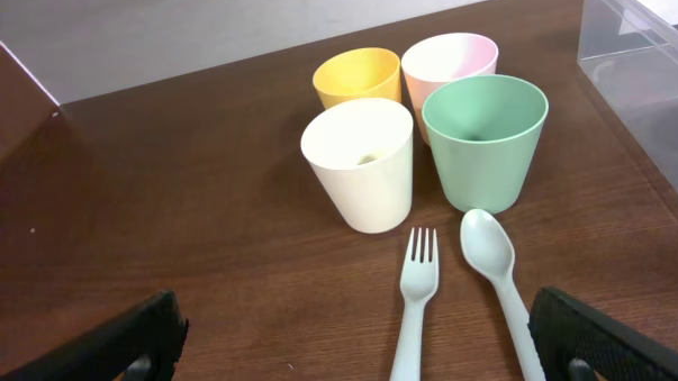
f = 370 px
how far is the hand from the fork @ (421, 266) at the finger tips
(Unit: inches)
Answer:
Approximately 6.6 inches
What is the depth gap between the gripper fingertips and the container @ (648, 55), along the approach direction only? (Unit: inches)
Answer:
Approximately 7.8 inches
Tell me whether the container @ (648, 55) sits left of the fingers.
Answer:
No
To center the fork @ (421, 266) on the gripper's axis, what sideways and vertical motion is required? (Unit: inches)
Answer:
1.6 inches right and 3.7 inches down
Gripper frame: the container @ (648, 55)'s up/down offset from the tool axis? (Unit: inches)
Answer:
1.5 inches up
